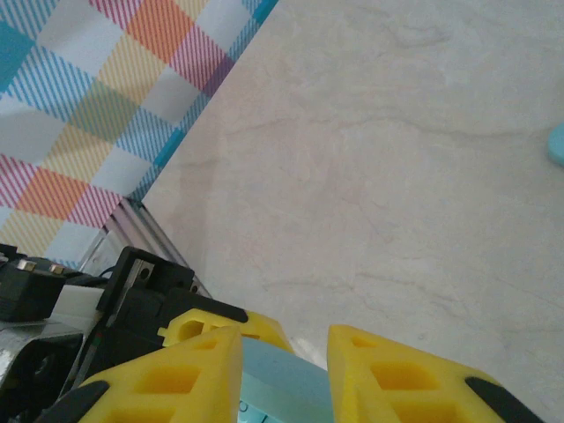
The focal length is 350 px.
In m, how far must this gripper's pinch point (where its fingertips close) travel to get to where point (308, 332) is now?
0.346

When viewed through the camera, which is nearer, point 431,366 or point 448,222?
point 431,366

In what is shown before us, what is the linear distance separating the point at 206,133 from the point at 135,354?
507 millimetres

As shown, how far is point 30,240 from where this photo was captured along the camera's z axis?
2.042 feet

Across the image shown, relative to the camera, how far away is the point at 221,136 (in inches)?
23.45

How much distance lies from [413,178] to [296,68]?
270mm

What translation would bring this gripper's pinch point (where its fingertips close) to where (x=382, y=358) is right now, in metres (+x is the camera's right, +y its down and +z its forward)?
(0.020, -0.005, -0.022)

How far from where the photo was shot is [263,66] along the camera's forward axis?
23.18 inches

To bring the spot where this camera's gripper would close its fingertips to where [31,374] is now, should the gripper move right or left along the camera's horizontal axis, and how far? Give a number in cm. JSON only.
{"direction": "left", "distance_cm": 7.9}

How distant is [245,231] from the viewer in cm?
51.2

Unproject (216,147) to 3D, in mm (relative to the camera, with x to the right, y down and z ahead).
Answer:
(-106, -112, 595)

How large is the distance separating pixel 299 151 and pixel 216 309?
0.375 meters

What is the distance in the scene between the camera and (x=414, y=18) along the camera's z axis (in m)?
0.460

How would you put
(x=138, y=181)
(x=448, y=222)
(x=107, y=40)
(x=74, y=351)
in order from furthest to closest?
(x=138, y=181)
(x=107, y=40)
(x=448, y=222)
(x=74, y=351)

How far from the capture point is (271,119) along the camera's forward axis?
21.44 inches

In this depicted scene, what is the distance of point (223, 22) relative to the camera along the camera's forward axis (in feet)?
2.085

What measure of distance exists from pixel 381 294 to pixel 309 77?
1.105 ft

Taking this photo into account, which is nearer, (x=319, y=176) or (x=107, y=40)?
(x=319, y=176)

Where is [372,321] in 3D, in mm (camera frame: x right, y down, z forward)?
(105, 121, 384)

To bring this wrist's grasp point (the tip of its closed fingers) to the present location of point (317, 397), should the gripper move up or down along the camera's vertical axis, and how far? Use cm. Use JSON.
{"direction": "down", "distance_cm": 2.0}

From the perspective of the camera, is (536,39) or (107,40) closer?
(536,39)

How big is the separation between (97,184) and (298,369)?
0.645 metres

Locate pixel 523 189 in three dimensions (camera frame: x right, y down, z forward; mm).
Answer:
(245, -24, 342)

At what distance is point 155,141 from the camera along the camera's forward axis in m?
0.678

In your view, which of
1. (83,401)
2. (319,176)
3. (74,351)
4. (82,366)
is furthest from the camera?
(319,176)

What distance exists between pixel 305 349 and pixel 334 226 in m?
0.155

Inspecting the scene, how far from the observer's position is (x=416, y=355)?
7.1 cm
